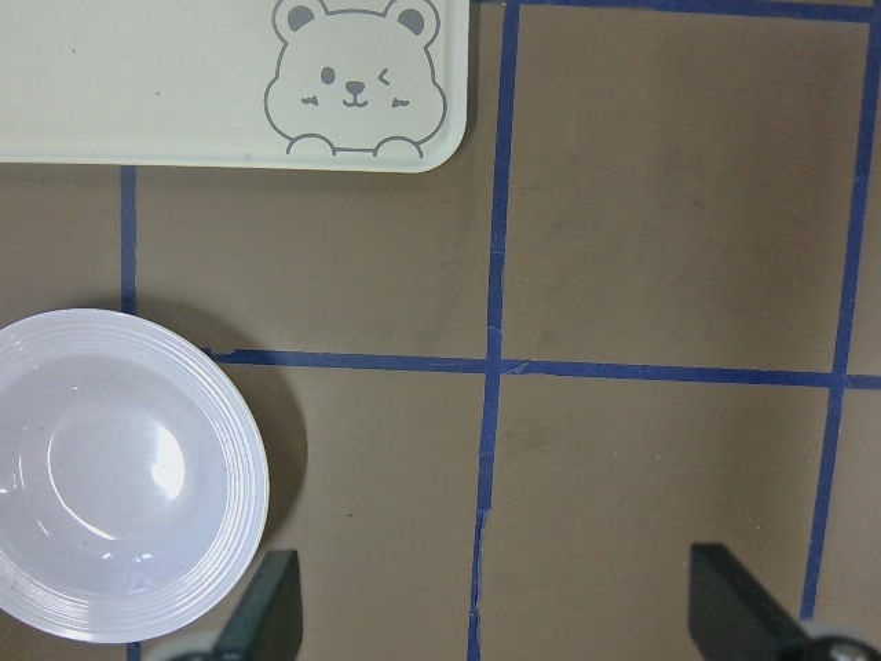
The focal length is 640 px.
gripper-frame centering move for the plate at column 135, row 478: Left 0.223 metres, then down 0.074 metres.
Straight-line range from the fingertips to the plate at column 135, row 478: 0.358 metres.
